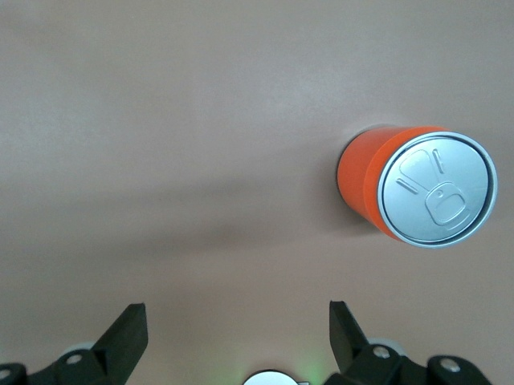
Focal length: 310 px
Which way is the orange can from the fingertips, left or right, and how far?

Right: 23.5 centimeters.

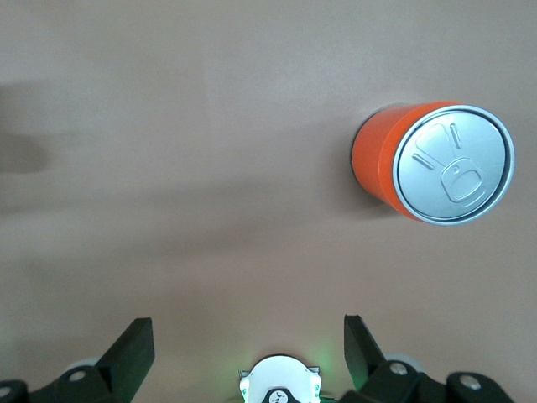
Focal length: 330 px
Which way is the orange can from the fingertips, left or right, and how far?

Right: 23.6 centimeters.

